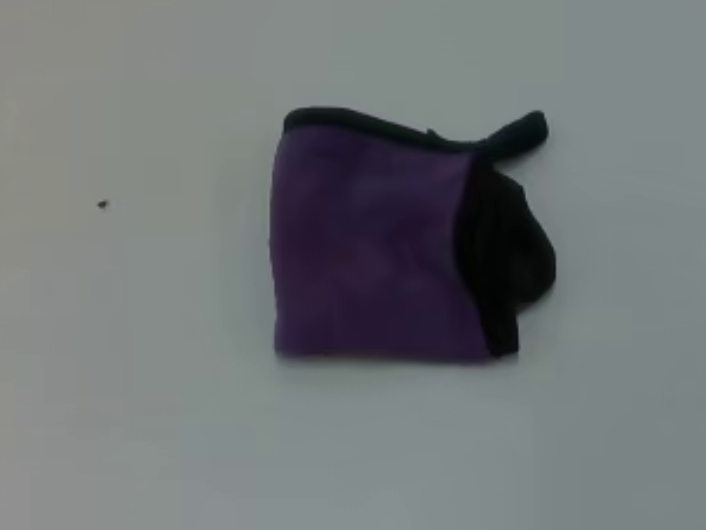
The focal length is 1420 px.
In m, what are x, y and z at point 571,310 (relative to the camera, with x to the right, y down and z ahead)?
(0.087, 0.018, 0.568)

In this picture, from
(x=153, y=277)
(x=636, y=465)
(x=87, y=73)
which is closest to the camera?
(x=636, y=465)

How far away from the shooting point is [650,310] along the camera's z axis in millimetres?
567

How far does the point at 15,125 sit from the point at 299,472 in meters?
0.21

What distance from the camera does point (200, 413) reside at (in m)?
0.55

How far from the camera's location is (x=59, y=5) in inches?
26.46

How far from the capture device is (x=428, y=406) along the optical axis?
0.54 m

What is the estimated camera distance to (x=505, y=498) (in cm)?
52.0

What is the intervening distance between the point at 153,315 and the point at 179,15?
0.16 m

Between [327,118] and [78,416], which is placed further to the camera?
[327,118]

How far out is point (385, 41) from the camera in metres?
0.66

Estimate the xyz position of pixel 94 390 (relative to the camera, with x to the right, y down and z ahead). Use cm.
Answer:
(-9.8, 4.8, 55.3)

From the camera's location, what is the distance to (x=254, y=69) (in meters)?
0.65

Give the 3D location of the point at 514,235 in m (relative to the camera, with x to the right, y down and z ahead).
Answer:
(0.065, -0.012, 0.572)

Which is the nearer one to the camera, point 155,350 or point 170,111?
point 155,350

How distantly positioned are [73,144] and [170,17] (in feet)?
0.27

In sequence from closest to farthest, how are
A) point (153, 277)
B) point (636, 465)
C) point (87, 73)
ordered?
point (636, 465), point (153, 277), point (87, 73)

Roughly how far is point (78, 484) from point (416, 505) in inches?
4.87

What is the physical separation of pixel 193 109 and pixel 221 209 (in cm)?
5.7

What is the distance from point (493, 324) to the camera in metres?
0.55

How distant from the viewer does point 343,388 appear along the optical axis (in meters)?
0.55

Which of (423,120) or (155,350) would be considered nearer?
(155,350)

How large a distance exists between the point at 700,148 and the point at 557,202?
0.07m
